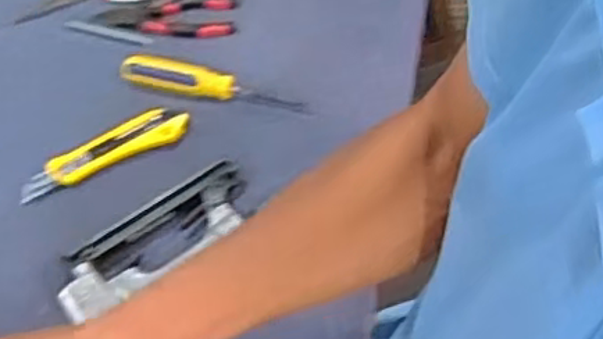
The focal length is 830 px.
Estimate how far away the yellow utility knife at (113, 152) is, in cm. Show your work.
Edge pixels: (22, 187), (190, 116)
Actual size across the line of sight ~ 17.9 cm
Apparent size = sqrt((190 - 22)**2 + (187 - 116)**2) = 182 px
Distance from the camera = focal length * actual size / apparent size = 830 * 17.9 / 182 = 81.6 cm
